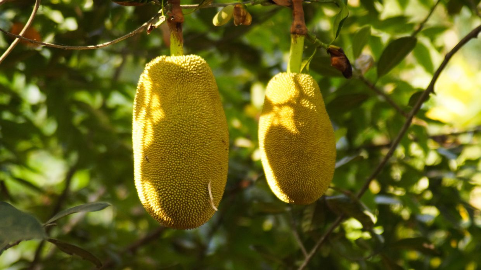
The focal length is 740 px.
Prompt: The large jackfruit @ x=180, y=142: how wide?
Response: approximately 0.18 meters

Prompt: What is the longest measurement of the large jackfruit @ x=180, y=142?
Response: approximately 0.33 meters

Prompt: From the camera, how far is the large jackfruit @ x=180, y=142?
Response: approximately 1.39 meters

